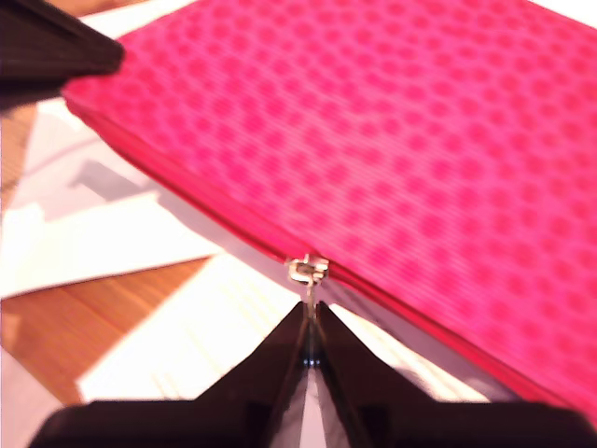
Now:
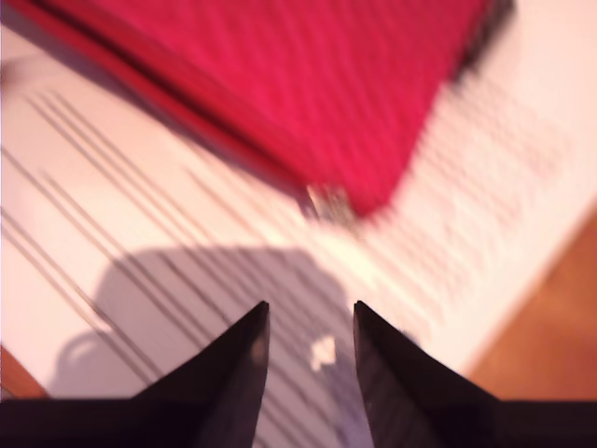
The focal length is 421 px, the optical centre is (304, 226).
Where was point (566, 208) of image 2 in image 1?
out of view
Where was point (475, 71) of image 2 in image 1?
out of view
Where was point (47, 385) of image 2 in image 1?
out of view
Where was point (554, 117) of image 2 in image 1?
out of view
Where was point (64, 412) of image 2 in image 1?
on the gripper
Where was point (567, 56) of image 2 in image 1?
out of view
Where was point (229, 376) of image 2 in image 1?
on the gripper
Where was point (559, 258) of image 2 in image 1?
out of view
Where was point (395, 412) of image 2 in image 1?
on the gripper
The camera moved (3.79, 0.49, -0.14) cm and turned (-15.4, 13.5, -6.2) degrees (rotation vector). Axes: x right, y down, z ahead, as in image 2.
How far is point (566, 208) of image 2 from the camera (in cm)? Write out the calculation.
In image 1: out of view, so can't triangulate
Estimated depth ≈ 15.8 cm
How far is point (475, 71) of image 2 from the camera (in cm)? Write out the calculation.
In image 1: out of view, so can't triangulate
Estimated depth ≈ 16.8 cm
